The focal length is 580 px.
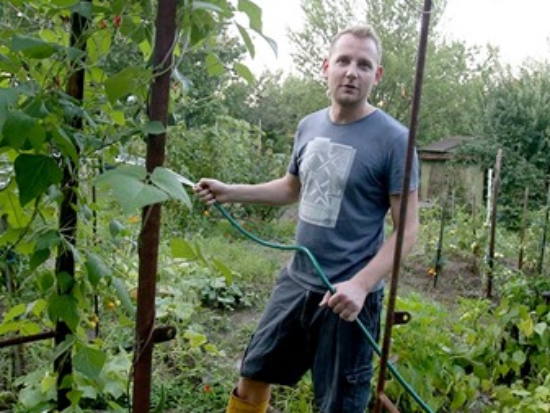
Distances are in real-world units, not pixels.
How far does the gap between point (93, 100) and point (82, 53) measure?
27cm

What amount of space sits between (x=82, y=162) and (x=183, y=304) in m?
2.37

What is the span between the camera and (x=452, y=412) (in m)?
2.74

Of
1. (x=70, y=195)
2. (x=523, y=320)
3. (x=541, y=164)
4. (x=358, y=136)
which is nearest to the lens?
(x=70, y=195)

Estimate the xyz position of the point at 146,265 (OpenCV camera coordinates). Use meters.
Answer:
(-0.27, 0.13, 1.29)

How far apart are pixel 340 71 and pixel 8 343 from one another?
1390 millimetres

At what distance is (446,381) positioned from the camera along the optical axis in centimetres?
283

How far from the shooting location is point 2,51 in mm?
1326

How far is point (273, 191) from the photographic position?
2.45m

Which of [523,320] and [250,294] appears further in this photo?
[250,294]

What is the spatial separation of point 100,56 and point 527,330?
2.65 metres

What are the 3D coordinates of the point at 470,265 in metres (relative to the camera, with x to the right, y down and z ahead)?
(2.66, 0.79, 7.53)

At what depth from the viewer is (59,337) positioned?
154 cm

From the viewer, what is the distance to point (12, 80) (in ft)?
4.50

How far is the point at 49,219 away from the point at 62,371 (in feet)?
1.23

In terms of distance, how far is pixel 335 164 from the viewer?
7.07ft

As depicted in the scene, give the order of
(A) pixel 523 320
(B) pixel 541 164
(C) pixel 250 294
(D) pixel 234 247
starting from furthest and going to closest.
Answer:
(B) pixel 541 164
(D) pixel 234 247
(C) pixel 250 294
(A) pixel 523 320

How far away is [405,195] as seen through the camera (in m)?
1.60

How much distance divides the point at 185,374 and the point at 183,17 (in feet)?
7.97

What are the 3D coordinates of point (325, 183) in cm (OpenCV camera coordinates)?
(20, -9, 218)

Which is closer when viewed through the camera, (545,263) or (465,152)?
(545,263)

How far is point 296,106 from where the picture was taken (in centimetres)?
2218

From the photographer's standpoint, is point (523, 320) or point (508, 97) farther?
point (508, 97)
